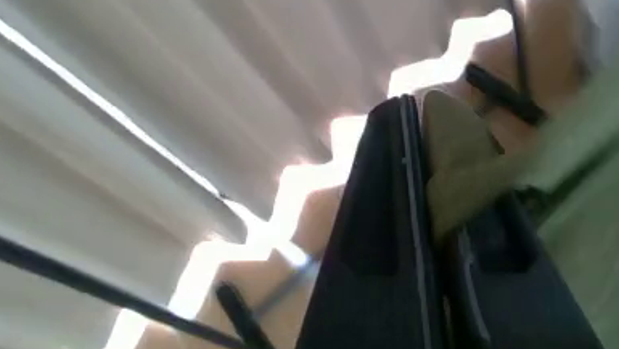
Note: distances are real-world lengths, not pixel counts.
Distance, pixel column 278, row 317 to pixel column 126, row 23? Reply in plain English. Roughly 656 millimetres.
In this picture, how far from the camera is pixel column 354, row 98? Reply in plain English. Pixel column 354, row 98 sits about 1193 millimetres away.
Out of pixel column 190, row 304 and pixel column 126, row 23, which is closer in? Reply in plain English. Pretty sure it's pixel column 126, row 23.
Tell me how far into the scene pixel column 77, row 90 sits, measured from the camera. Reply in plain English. Maybe 830 millimetres.
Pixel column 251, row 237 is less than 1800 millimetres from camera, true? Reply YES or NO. YES.
